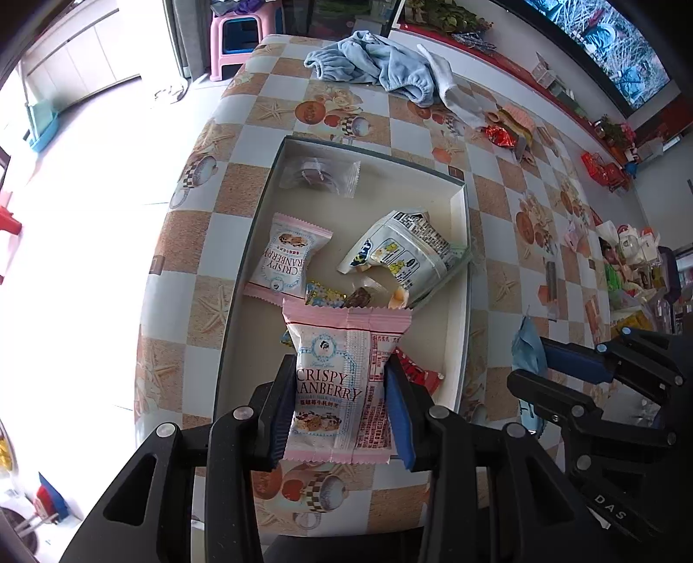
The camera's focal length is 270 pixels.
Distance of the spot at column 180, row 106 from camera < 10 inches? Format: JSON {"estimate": false}
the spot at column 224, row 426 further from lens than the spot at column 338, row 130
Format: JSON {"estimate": false}
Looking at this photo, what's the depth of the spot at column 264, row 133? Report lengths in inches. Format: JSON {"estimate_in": 10.5}
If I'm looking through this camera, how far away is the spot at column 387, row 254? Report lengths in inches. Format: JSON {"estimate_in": 7.9}
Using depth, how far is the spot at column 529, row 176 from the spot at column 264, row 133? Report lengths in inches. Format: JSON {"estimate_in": 17.1}
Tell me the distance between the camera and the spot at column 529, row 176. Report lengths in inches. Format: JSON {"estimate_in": 13.7}
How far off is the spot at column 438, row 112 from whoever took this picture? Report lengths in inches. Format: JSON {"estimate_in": 13.2}
